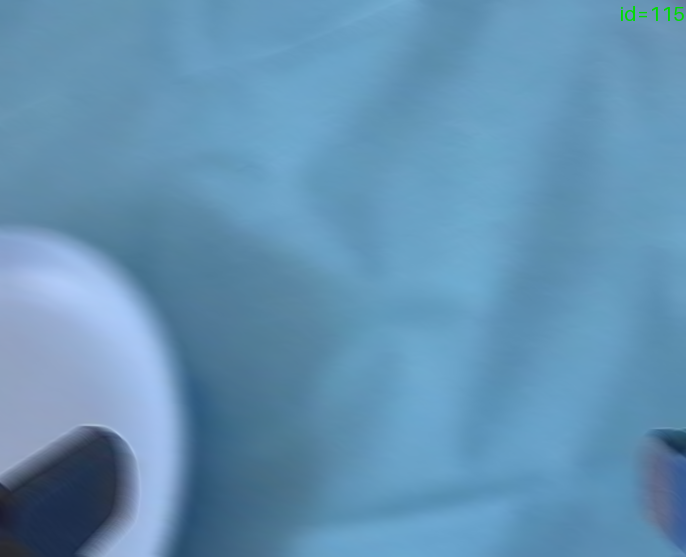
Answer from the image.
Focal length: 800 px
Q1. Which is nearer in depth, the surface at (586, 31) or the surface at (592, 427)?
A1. The surface at (592, 427).

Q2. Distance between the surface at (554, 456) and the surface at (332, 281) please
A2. ~10.4 centimeters.

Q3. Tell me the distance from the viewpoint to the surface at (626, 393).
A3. ~25.7 centimeters.

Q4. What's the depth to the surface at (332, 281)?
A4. ~29.8 centimeters.

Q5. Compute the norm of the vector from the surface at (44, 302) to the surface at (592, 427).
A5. ~21.8 centimeters.

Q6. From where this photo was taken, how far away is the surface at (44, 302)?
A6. ~31.2 centimeters.

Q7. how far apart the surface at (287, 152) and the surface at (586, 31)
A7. ~13.7 centimeters.

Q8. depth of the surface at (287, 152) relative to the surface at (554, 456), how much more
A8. ~7.1 centimeters.

